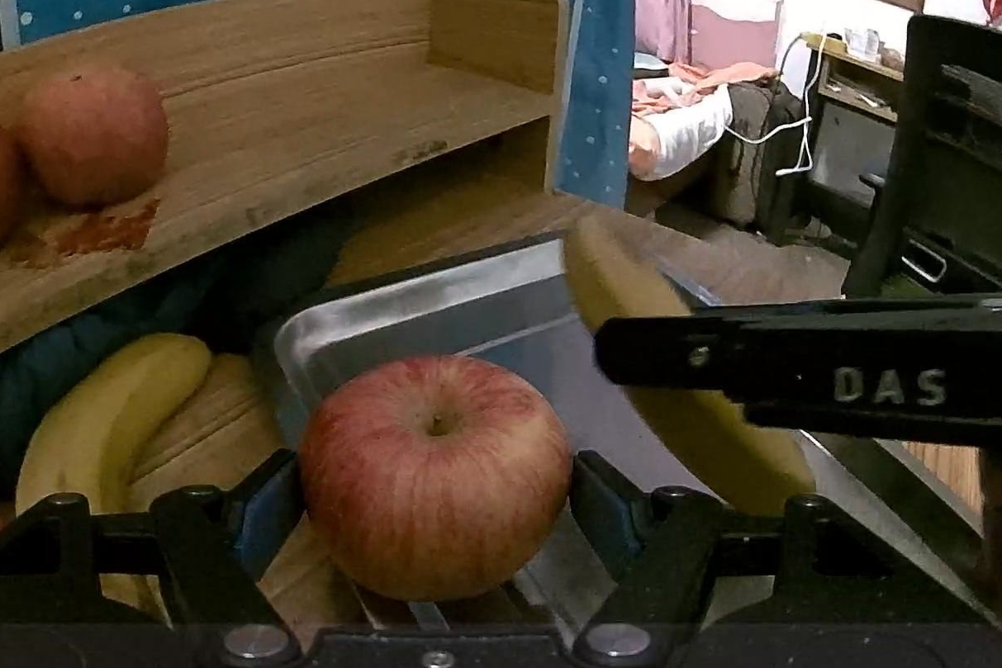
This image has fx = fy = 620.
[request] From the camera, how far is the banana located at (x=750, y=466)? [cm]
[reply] 14.1
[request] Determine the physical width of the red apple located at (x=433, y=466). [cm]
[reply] 6.1
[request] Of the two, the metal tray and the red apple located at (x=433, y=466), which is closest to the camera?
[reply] red apple
